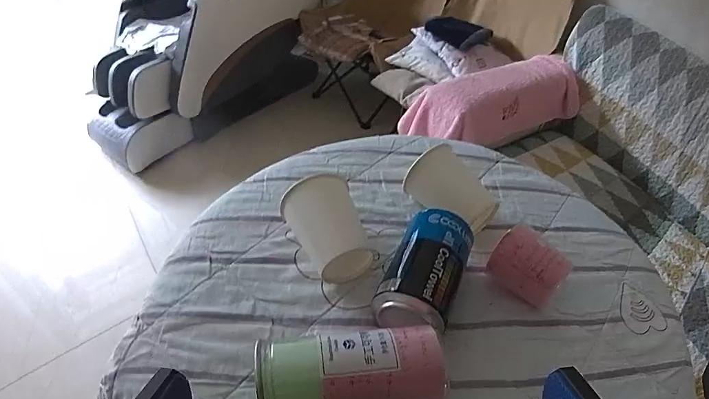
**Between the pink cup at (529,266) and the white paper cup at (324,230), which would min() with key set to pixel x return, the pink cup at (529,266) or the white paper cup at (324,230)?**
the white paper cup

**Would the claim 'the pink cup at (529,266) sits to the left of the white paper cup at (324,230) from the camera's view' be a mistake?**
yes

